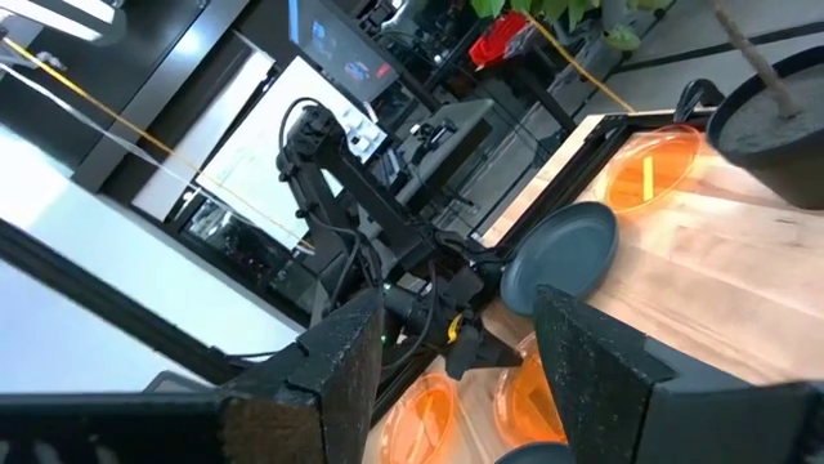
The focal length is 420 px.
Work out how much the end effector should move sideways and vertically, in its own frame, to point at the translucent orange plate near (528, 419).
right 11.0 centimetres, down 30.8 centimetres
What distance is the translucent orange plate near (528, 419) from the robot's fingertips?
roughly 42.5 centimetres
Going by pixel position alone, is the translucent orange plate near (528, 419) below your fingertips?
yes
